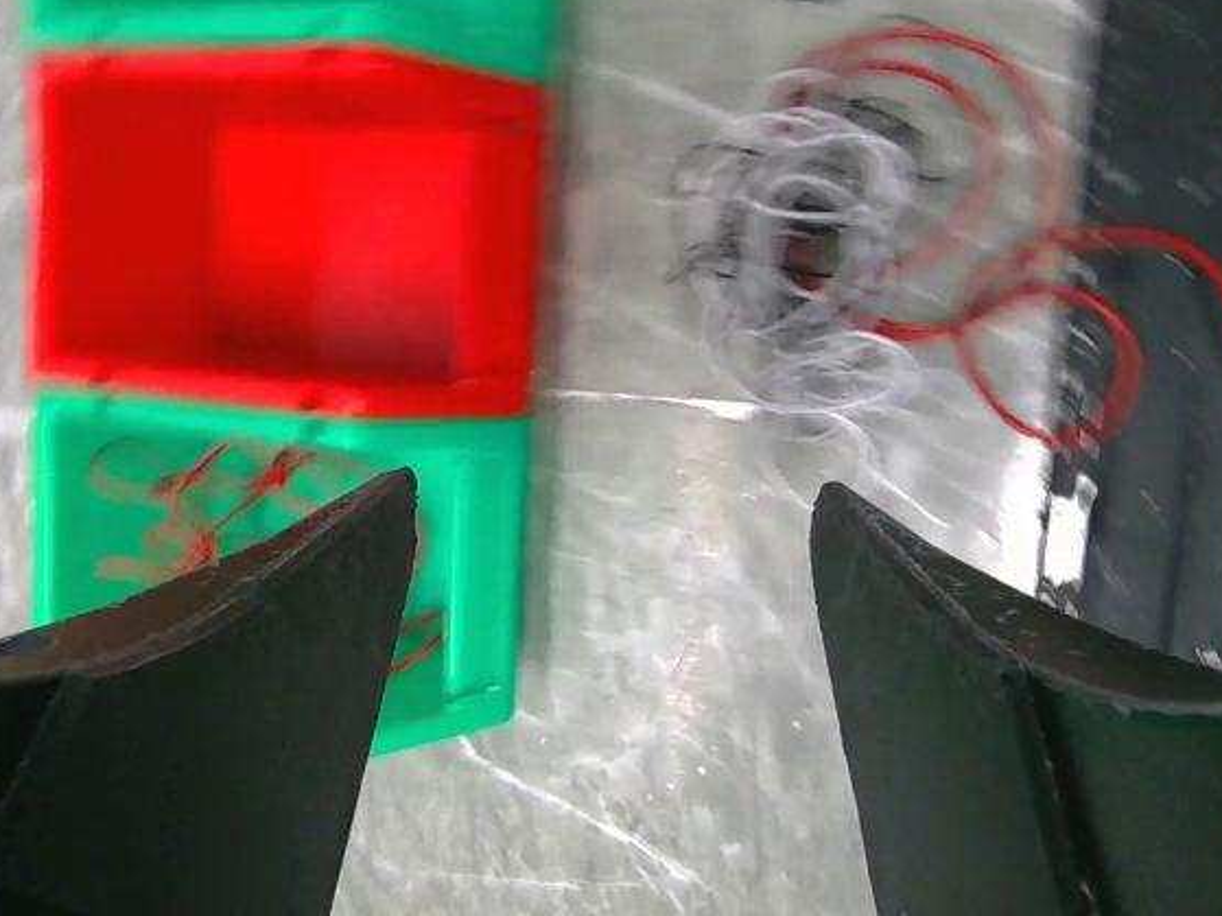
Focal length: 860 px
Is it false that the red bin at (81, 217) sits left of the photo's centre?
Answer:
no
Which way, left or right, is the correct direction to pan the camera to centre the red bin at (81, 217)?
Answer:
left
